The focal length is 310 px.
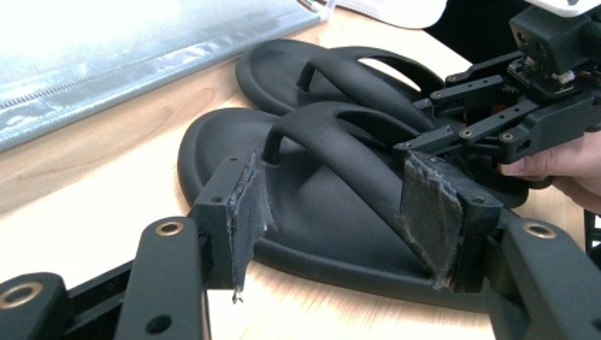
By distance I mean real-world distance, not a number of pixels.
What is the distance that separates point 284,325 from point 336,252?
4.8cm

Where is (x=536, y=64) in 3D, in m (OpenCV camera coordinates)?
(0.158, -0.071, 0.205)

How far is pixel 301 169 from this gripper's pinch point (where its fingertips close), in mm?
101

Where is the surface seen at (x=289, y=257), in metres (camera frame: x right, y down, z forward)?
(-0.006, 0.048, 0.170)

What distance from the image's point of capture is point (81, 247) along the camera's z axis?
156 millimetres

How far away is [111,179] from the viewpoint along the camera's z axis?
182 millimetres

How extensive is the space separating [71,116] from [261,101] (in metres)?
0.13

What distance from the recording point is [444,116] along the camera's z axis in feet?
0.79

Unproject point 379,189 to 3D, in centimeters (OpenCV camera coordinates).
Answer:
(4.4, 1.1, 17.1)

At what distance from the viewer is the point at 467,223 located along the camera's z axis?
7.4cm

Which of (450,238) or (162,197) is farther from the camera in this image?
(162,197)

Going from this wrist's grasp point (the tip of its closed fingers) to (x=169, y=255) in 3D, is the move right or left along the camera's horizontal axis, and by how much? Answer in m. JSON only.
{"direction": "left", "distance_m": 0.036}

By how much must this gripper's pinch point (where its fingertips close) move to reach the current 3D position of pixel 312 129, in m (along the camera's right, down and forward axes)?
(-0.003, -0.031, 0.067)

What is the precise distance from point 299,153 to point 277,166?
0.069 feet

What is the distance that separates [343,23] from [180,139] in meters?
0.30

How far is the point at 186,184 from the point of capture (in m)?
0.18

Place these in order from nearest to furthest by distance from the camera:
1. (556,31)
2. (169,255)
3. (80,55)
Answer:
1. (169,255)
2. (556,31)
3. (80,55)

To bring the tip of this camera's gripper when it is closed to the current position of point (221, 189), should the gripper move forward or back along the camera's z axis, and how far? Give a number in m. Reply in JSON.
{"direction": "back", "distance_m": 0.034}

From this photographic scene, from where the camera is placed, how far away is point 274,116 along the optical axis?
0.23m

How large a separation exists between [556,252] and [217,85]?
249 millimetres

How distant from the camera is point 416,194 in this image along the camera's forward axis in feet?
0.32

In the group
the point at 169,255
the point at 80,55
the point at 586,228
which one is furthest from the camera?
the point at 586,228

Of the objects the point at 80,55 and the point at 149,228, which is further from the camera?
the point at 80,55

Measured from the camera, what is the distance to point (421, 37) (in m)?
0.47

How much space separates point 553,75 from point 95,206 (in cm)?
28.9

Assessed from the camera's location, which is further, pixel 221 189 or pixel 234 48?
pixel 234 48

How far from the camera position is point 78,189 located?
0.17 metres
